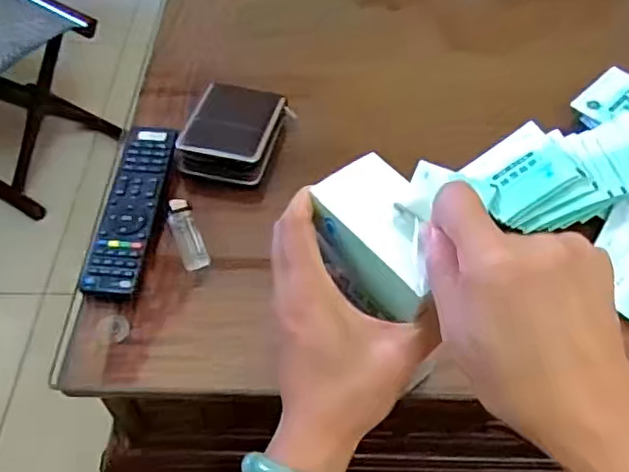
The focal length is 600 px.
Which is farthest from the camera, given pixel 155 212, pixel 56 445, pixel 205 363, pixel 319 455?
pixel 56 445

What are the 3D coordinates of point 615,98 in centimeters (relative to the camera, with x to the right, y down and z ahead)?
(30.3, -13.8, 60.6)

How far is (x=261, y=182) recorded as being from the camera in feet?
1.847

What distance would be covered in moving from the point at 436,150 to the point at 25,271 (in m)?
1.093

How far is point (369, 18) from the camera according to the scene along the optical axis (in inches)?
39.52

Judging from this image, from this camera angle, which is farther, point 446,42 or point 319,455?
point 446,42

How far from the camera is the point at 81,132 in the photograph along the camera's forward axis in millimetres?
1345

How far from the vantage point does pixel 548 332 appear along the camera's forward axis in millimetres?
252

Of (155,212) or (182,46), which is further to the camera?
(182,46)

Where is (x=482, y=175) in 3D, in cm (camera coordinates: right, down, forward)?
(15.5, -5.6, 55.5)

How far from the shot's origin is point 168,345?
47.0cm

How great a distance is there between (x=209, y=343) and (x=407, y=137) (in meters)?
0.714

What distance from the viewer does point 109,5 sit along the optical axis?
1621mm

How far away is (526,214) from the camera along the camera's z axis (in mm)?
526

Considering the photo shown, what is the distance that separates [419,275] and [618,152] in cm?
32.4

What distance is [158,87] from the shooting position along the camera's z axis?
66.0 centimetres

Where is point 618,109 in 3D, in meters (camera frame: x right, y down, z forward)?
(0.303, -0.126, 0.600)

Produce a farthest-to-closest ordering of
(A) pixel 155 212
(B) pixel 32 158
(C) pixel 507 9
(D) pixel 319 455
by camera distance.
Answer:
(B) pixel 32 158, (C) pixel 507 9, (A) pixel 155 212, (D) pixel 319 455

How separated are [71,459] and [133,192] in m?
0.824

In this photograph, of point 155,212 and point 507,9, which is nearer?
point 155,212

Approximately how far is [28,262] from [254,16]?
37.67 inches

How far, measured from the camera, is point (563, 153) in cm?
53.7

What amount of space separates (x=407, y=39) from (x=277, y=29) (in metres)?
0.219
